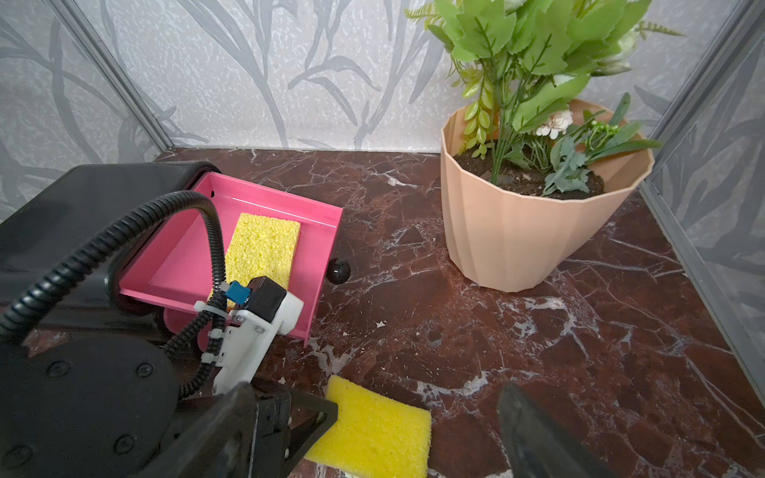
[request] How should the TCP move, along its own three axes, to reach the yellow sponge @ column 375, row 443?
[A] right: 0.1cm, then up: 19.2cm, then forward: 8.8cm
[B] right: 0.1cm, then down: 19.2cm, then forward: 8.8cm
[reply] B
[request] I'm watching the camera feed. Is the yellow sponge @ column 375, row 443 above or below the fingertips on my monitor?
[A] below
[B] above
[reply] A
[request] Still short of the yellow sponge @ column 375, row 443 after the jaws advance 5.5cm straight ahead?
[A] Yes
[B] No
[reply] A
